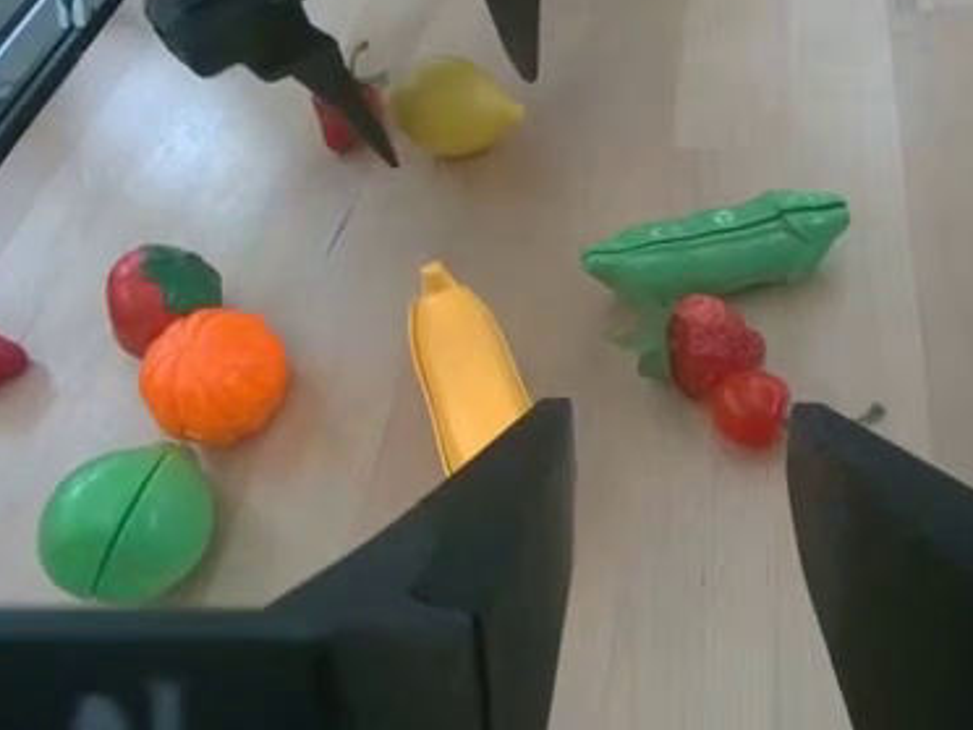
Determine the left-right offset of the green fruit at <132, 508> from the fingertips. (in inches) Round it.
left 6 in
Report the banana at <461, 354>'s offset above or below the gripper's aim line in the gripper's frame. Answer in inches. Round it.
down 2 in
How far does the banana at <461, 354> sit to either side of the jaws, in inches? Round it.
left 2 in
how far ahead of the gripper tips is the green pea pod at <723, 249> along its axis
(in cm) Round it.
19 cm
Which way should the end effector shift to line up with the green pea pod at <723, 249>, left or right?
right
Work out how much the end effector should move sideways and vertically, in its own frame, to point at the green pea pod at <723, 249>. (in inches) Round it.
right 1 in and down 1 in
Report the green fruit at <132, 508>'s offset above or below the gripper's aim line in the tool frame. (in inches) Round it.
down 4 in
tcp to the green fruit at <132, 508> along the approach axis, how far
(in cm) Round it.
13 cm
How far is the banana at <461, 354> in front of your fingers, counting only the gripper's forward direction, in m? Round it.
0.17 m
